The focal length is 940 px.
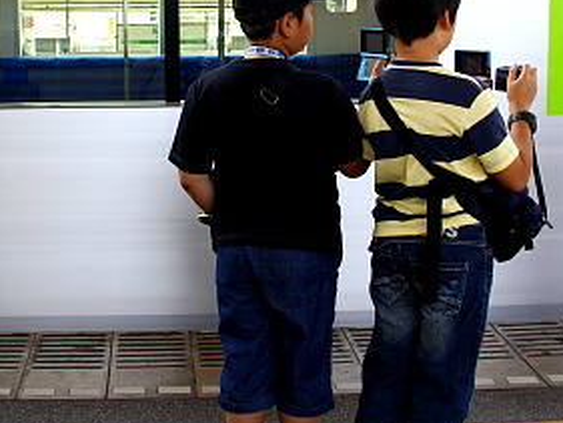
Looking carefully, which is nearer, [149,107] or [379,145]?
[379,145]

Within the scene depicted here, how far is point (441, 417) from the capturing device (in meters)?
2.72

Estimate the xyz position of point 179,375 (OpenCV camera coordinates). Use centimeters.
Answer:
(-42, 66, 386)

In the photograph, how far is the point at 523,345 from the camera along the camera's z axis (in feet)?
14.2

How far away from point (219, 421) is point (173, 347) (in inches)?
26.8

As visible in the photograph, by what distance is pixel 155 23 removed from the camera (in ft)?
13.3

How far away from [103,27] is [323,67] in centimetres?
101

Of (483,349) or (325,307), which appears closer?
(325,307)

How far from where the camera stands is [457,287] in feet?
8.63

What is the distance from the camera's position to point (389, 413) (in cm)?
279

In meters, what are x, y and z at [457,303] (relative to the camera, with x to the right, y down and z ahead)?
(0.47, 0.24, 2.64)

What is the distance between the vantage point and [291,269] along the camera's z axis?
2715 mm

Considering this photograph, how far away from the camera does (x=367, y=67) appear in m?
2.95

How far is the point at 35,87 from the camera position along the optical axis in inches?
158

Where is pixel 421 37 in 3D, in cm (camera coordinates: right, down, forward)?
(38, -47, 257)

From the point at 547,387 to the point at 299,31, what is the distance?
77.9 inches

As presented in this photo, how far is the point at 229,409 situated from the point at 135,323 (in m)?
1.48

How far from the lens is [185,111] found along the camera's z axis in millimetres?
2720

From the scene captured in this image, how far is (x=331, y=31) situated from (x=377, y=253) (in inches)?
70.3

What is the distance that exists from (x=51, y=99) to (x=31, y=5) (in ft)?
1.41
